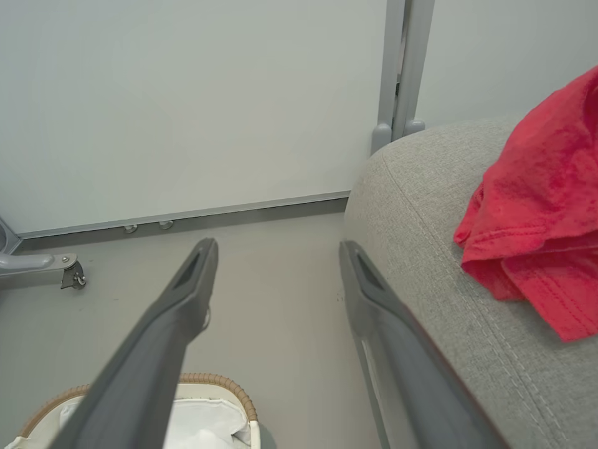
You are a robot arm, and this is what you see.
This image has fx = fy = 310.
(1) depth check: the spot at pixel [348, 392] vs the spot at pixel [58, 338], which is farther
Solution: spot at pixel [58, 338]
(2) what depth is the spot at pixel [251, 87] at
In inches, please. A rough figure will do. Number only.
Solution: 21
(3) Depth ordering question: the spot at pixel [171, 68] in front of the spot at pixel [448, 109] relative to the camera?
Solution: yep
(4) What is the distance between the camera and the spot at pixel [382, 75] (inches)? A rough figure will do. Number only.
Solution: 22
(5) Give me the depth of the spot at pixel [301, 289]. In inches, please. A rough figure will do. Number only.
Solution: 23
